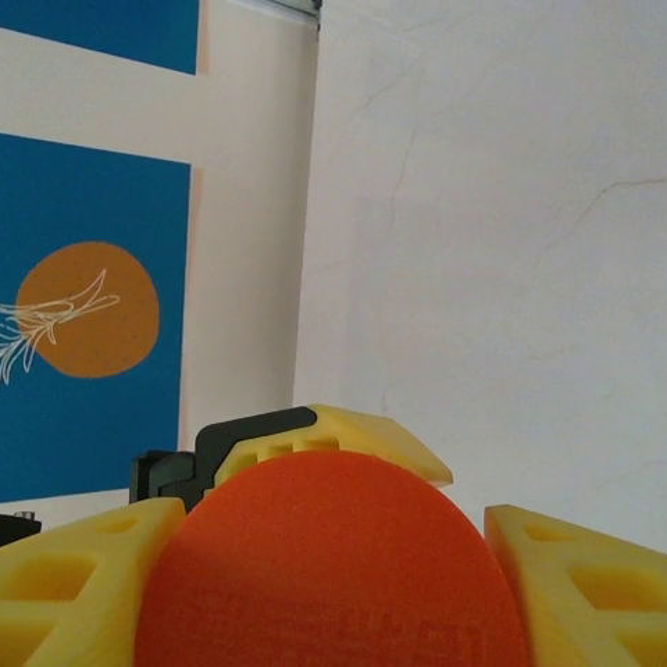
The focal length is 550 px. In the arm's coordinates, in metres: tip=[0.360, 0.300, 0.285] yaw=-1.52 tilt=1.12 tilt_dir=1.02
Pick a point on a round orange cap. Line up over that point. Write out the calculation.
Round orange cap: pixel (330, 570)
Spot straight below the gripper: right of the image
Gap right in the image ≈ 0.020 m, after correcting for the viewing angle (in raw pixels, the point is left of the landing spot)
Gap up in the image ≈ 0.001 m
Image right, in the arm's axes = (cos(yaw), sin(yaw)) = (cos(-1.52), sin(-1.52)) = (0.051, -0.999)
Image up, in the arm's axes = (-sin(yaw), cos(yaw)) = (0.999, 0.051)
Move = gap right × image right + gap up × image up = 0.020 × (0.051, -0.999) + 0.001 × (0.999, 0.051) = (0.002, -0.020) m
Target = tip + move = (0.360, 0.300) + (0.002, -0.020) = (0.362, 0.280) m
Distance to move = √(0.002² + (-0.020)²) = 0.02010 m
Already lined up (within 0.02 m)? 0.02010 ≥ 0.02, so no
